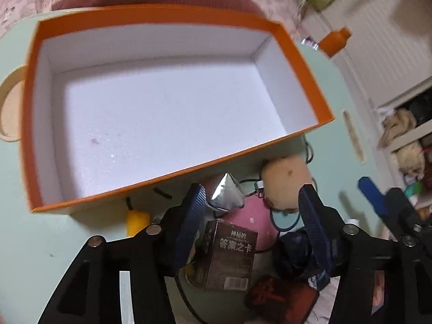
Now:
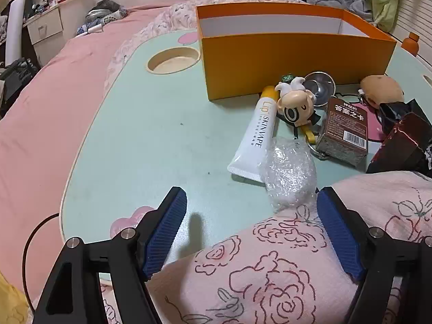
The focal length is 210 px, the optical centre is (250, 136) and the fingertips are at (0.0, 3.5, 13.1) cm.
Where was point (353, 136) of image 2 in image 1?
[234, 281]
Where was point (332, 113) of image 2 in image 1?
[216, 254]
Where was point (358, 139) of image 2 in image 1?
[240, 281]
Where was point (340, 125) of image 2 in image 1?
[222, 271]
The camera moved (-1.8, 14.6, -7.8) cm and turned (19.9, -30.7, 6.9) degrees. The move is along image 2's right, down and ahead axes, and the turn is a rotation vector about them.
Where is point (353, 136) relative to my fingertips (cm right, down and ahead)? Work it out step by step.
Match in image 1: (234, 281)
Lens distortion: too large to triangulate
Estimated depth ≈ 15.1 cm
Right of the camera ≈ 8.1 cm
Down from the camera ≈ 0.1 cm
Offset = (right, down, depth) − fingertips = (8.1, 0.1, 15.1) − (0.0, 3.5, 13.1) = (8.1, -3.4, 2.0) cm
Would closing now pinch that exact spot? no
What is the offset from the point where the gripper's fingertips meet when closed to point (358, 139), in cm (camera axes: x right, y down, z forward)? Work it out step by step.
Match in image 1: (240, 281)
Lens distortion: too large to triangulate
Estimated depth ≈ 15.0 cm
Right of the camera ≈ 8.5 cm
Down from the camera ≈ 0.2 cm
Offset = (right, down, depth) − fingertips = (8.5, 0.2, 15.0) − (0.0, 3.5, 13.1) = (8.5, -3.3, 1.9) cm
Would closing now pinch that exact spot? no
